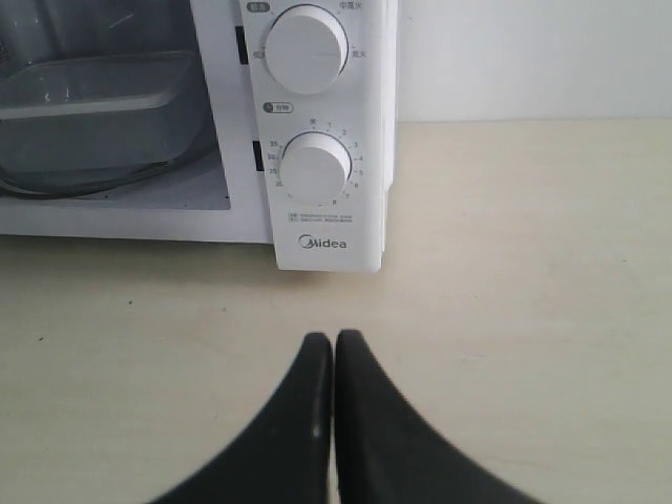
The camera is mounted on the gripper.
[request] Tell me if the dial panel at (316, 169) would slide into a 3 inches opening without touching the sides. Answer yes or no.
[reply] Yes.
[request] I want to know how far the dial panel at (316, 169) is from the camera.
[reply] 32.2 centimetres.
